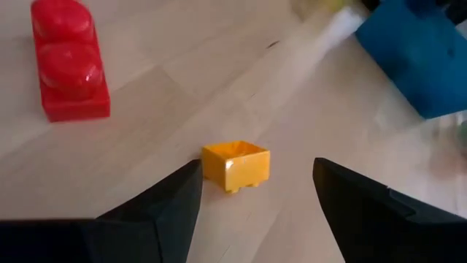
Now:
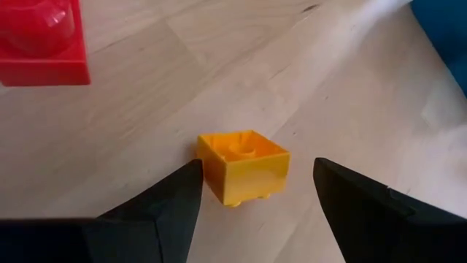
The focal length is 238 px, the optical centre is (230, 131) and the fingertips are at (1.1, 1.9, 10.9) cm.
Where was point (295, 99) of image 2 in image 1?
[268, 115]
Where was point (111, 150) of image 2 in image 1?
[130, 163]
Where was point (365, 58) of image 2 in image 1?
[322, 78]
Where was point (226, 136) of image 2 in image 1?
[223, 145]
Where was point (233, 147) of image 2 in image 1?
[229, 151]
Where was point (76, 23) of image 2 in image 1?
[103, 76]
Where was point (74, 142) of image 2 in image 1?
[102, 159]
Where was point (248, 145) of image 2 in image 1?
[239, 149]
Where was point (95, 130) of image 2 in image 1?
[117, 149]
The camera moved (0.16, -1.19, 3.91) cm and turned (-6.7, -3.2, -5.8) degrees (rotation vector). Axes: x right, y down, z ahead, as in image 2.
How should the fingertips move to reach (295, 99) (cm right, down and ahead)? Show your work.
Match in image 1: (268, 115)
Lens distortion: small, but the point shifts too little to triangulate reliably
Estimated depth: about 17.1 cm
Right of the camera = (x - centre x) * depth / focal length = (295 - 230) * 17.1 / 238 = 4.7 cm
Down from the camera = (y - centre y) * depth / focal length = (99 - 131) * 17.1 / 238 = -2.3 cm
From the fingertips = (right, down, depth) - fingertips = (4.7, -2.3, 17.1) - (1.1, 1.9, 10.9) = (3.6, -4.2, 6.2) cm
Would the fingertips close on that exact spot? no
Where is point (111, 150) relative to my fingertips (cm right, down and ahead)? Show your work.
Match in image 1: (130, 163)
Lens distortion: small
With the camera's turn undone = (130, 163) rotated by (6.7, 3.2, 5.8) degrees = (145, 125)
Parallax in x = 145 - 111 = 34 px
Pixels from centre = 145 - 230 = -85 px
Depth = (focal length * move right - pixels from centre * move ahead) / parallax = (238 * 0.16 - (-85) * 3.91) / 34 = (38.08 - (-332.35)) / 34 = 370.43 / 34 = 10.9 cm
Right of the camera = (x - centre x) * depth / focal length = (111 - 230) * 10.9 / 238 = -5.5 cm
Down from the camera = (y - centre y) * depth / focal length = (150 - 131) * 10.9 / 238 = 0.9 cm
From the fingertips = (right, down, depth) - fingertips = (-5.5, 0.9, 10.9) - (1.1, 1.9, 10.9) = (-6.6, -1.0, 0.0) cm
Would the fingertips close on that exact spot? no
